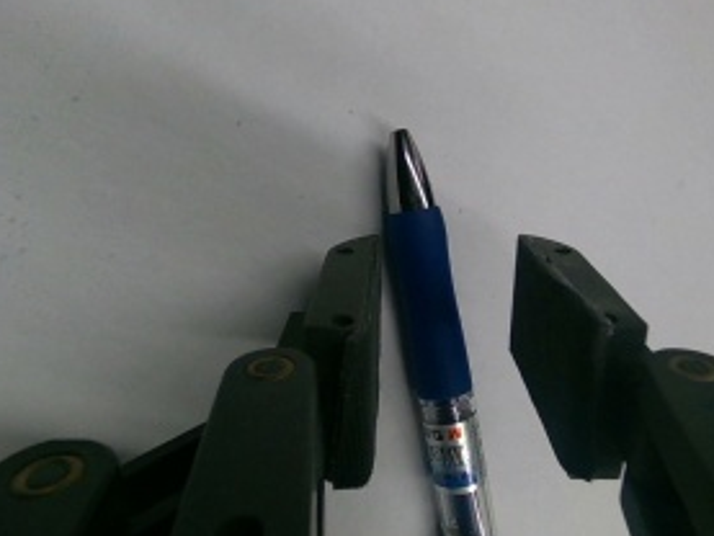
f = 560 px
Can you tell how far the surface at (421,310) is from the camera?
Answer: 11.5 centimetres or so.
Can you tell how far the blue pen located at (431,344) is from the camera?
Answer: 11.5 centimetres or so.
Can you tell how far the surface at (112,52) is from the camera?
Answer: 9.6 centimetres or so.
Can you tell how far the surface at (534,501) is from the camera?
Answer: 14.0 centimetres or so.
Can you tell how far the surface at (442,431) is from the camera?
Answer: 11.6 centimetres or so.
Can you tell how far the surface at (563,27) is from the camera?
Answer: 14.8 centimetres or so.
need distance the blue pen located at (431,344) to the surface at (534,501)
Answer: Around 5.9 centimetres.
